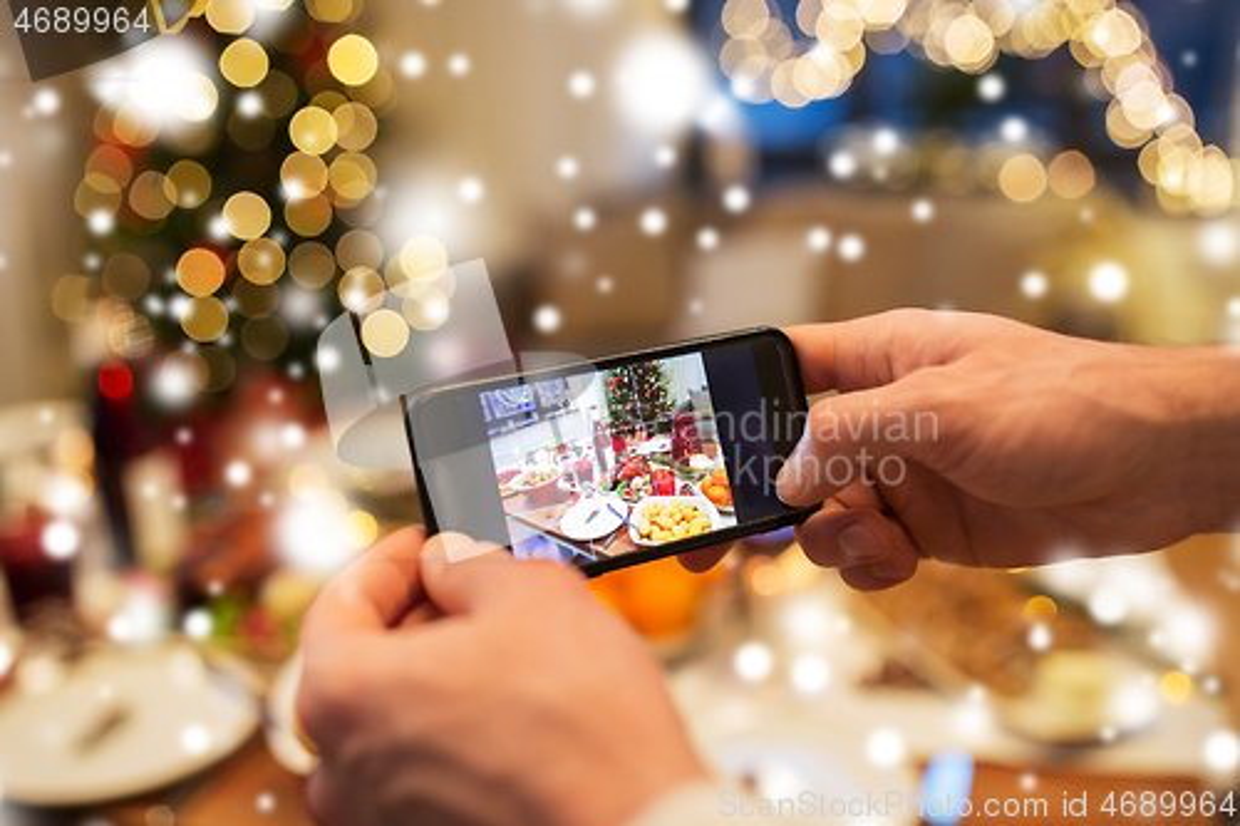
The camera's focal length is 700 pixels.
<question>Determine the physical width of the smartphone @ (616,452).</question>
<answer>Close to 6.8cm.</answer>
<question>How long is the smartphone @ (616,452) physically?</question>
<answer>Around 12.9cm long.</answer>
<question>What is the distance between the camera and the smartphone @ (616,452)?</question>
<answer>About 23.1cm.</answer>
